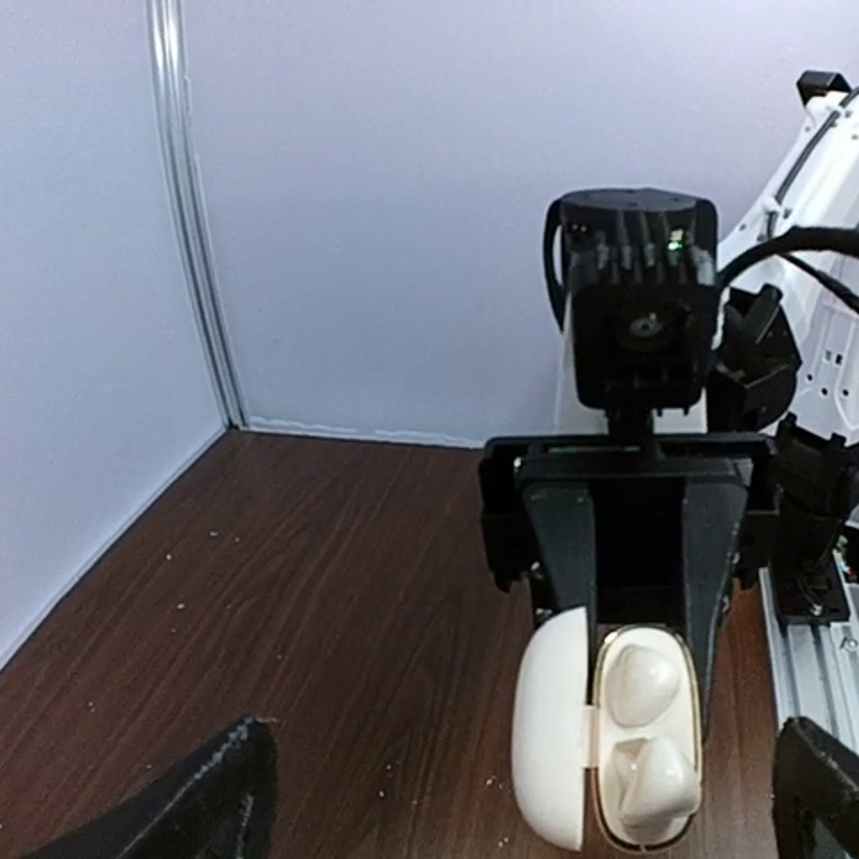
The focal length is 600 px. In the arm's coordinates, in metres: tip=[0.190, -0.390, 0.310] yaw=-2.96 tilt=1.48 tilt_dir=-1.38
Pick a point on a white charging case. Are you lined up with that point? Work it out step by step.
White charging case: at (629, 732)
Spot straight below the gripper: (528, 800)
Error right in the picture ≈ 0.021 m
Error up in the picture ≈ 0.018 m
Picture right, in the arm's axes = (cos(yaw), sin(yaw)) = (cos(-2.96), sin(-2.96)) = (-0.984, -0.181)
Picture up, in the arm's axes = (-sin(yaw), cos(yaw)) = (0.181, -0.984)
Move = error right · picture right + error up · picture up = 0.021 · (-0.984, -0.181) + 0.018 · (0.181, -0.984) = (-0.017, -0.022) m
New position = tip + move = (0.190, -0.390) + (-0.017, -0.022) = (0.173, -0.412) m
Distance to move = √((-0.017)² + (-0.022)²) = 0.028 m
Lined up (within 0.02 m)? 0.028 ≥ 0.02, so no
